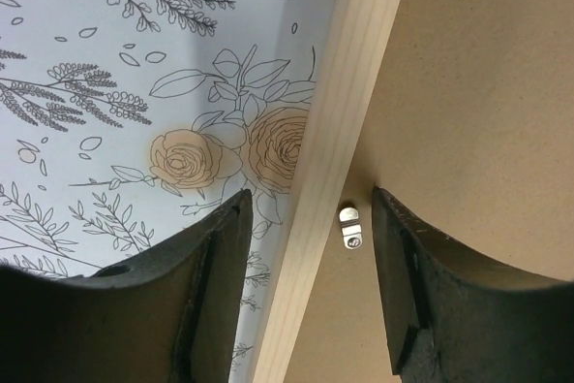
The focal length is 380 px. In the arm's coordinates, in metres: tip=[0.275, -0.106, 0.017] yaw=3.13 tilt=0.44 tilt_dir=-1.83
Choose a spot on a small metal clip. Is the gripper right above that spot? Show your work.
Small metal clip: at (349, 215)
Going straight down, the gripper lands at: (310, 201)
Offset right in the image ~ 0.016 m
Offset up in the image ~ -0.010 m
Image right, in the arm's axes = (cos(yaw), sin(yaw)) = (cos(3.13), sin(3.13)) = (-1.000, 0.012)
Image up, in the arm's axes = (-sin(yaw), cos(yaw)) = (-0.012, -1.000)
Move = offset right * image right + offset up * image up = 0.016 * (-1.000, 0.012) + (-0.010) * (-0.012, -1.000) = (-0.016, 0.010) m
New position = tip + move = (0.275, -0.106) + (-0.016, 0.010) = (0.259, -0.096) m
Length of the move = sqrt((-0.016)**2 + 0.010**2) = 0.019 m
Lined up (within 0.02 m)? 0.019 < 0.02, so yes
